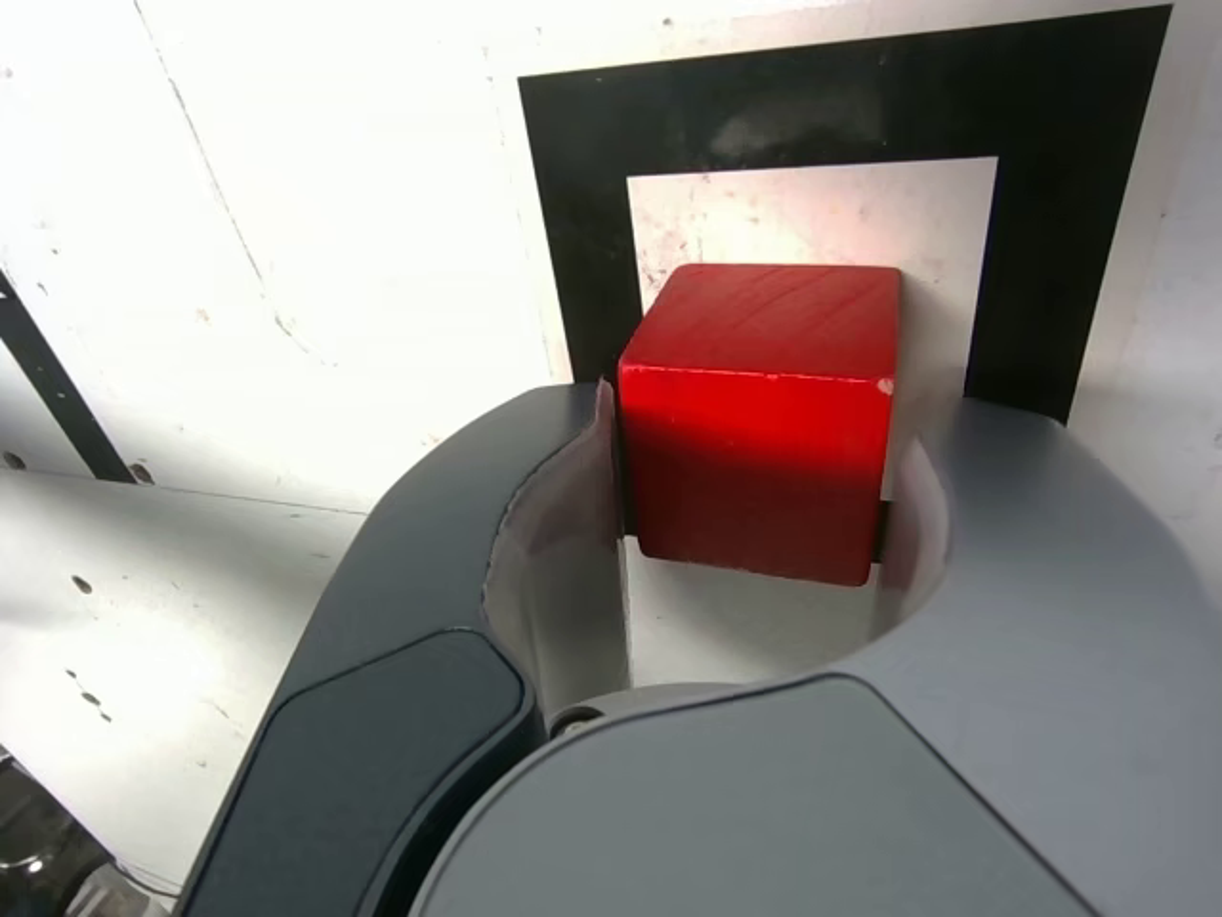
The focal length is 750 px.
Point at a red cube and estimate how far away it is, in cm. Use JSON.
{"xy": [757, 367], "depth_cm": 10.8}
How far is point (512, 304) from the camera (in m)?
0.159
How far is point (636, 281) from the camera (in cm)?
14.7
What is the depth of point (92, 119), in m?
0.167
